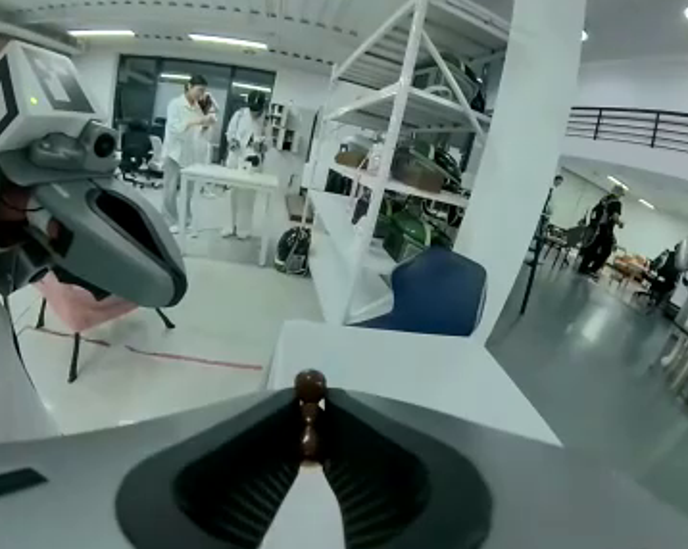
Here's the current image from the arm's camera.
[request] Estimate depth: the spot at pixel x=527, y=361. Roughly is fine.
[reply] 77 in
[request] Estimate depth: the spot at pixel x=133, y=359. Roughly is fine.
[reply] 49 in
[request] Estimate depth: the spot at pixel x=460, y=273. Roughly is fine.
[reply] 47 in
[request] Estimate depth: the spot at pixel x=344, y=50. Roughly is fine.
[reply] 162 in
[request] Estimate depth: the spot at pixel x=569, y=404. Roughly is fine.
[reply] 62 in
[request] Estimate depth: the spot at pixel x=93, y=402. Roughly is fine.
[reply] 37 in
